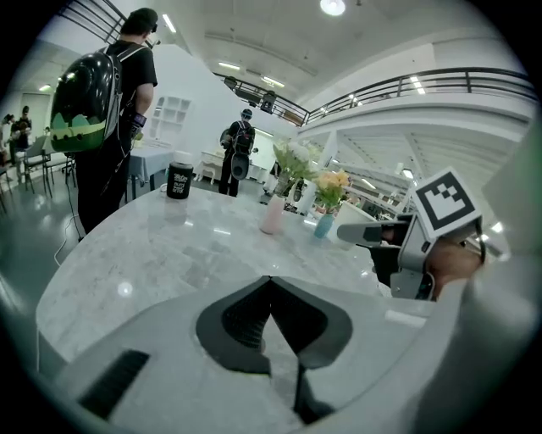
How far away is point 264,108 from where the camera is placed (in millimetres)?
3913

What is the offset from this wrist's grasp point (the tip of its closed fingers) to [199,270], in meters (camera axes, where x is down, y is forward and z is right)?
(0.051, 0.093, -0.137)

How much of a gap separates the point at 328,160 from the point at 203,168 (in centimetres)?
304.5

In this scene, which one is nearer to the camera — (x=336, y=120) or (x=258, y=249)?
(x=258, y=249)

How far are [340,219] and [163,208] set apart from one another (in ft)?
1.470

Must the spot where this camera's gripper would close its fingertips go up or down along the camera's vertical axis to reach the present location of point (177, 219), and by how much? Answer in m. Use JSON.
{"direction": "up", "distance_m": 0.036}

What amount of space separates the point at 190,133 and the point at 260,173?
3060 millimetres

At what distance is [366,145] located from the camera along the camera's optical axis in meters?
2.883

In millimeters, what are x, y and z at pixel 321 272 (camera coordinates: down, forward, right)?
(167, 329, 142)

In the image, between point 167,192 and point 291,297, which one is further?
point 167,192

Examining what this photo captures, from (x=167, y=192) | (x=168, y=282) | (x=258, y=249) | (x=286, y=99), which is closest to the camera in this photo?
(x=168, y=282)

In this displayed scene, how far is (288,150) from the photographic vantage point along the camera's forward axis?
35.2cm

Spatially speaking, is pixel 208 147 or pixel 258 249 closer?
pixel 258 249

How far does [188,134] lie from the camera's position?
2.506 metres

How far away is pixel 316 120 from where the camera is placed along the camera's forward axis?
339.7 cm

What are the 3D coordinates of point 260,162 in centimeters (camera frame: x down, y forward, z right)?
(-203.4, 486.7, -42.2)

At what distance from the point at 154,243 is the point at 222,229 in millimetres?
176

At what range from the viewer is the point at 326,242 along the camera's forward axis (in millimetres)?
550

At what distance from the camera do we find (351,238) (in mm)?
170

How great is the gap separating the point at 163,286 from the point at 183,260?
6.4cm

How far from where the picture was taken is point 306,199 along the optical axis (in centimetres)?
314.5

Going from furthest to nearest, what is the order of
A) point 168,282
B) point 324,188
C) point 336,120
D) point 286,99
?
point 286,99 → point 336,120 → point 324,188 → point 168,282

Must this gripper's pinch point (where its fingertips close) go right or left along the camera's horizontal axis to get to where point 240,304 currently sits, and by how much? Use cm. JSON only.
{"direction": "left", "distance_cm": 2.7}

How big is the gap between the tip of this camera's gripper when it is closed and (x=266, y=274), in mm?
170

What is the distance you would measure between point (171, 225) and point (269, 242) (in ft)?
0.894

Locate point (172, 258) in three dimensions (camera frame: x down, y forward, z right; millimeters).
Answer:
(85, 196, -183)

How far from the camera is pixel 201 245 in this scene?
0.857ft
